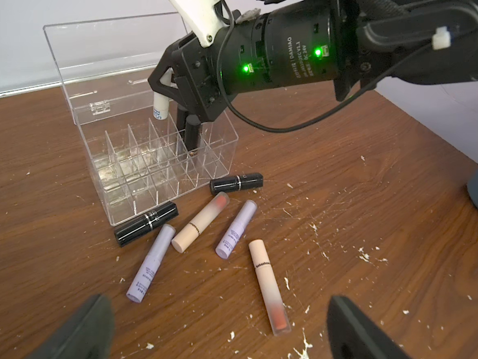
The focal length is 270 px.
Prompt: Would a robot that believes the peach-beige tube located at (269, 288) is further left than the lilac tube located at (151, 263) in this view be mistaken?
Options: yes | no
Response: yes

Prompt: Which way, right or left in the camera view, would the lilac tube located at (151, 263) need to slide to close the horizontal gap with the peach-beige tube located at (269, 288)?
Options: left | right
Response: right

